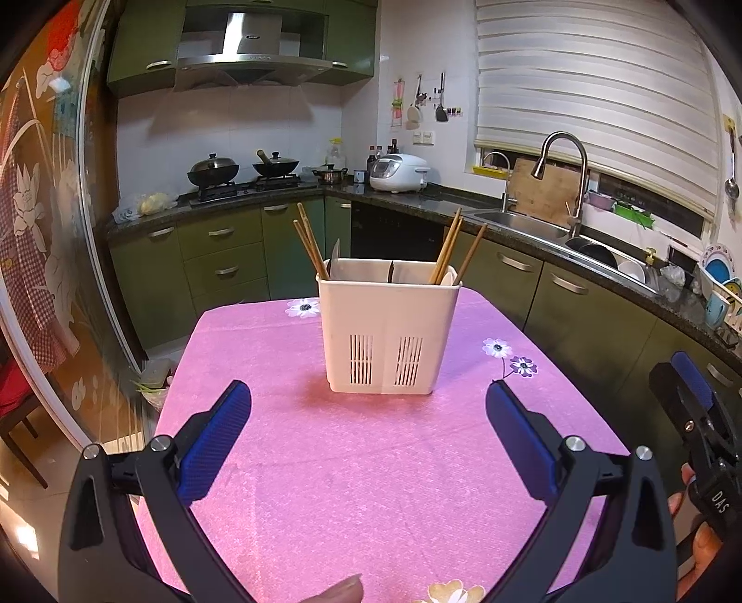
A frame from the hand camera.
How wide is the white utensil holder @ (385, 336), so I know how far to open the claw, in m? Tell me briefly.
0.13 meters or so.
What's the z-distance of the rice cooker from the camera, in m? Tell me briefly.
About 1.34 meters.
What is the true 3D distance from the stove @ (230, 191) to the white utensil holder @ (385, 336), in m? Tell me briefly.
Roughly 1.53 meters in a straight line.
